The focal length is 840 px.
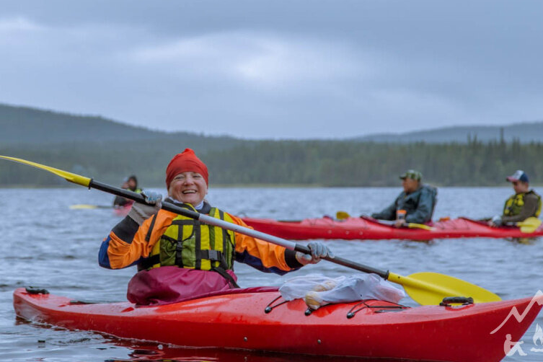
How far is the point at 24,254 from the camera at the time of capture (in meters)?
15.5

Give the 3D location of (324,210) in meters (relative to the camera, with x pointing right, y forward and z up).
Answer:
(2.73, 43.84, -1.56)

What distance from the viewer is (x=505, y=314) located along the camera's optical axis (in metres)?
5.36

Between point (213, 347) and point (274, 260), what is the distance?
0.82 m

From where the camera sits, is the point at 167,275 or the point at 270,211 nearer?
the point at 167,275

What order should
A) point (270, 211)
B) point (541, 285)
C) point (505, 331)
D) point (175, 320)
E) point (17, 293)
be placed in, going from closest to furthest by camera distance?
point (505, 331) → point (175, 320) → point (17, 293) → point (541, 285) → point (270, 211)

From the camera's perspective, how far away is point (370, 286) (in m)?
6.10

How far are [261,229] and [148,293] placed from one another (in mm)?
9382

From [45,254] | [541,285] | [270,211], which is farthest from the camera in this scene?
[270,211]

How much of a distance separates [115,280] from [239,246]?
5.31 meters

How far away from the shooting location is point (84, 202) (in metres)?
57.1

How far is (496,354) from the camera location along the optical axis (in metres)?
5.62

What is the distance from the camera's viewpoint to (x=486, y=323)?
545cm

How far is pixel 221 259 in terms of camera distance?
21.8 ft

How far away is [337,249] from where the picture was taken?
1576cm

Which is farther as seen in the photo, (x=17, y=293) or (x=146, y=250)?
(x=17, y=293)

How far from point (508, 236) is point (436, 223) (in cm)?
141

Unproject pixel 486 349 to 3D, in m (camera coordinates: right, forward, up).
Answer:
(1.41, 5.58, -1.10)

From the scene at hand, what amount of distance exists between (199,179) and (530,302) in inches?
102

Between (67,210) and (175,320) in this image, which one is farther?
(67,210)

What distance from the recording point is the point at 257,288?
6.46 metres

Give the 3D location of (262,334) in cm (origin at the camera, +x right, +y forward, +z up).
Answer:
(-6, 613, -112)

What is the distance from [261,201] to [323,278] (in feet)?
184
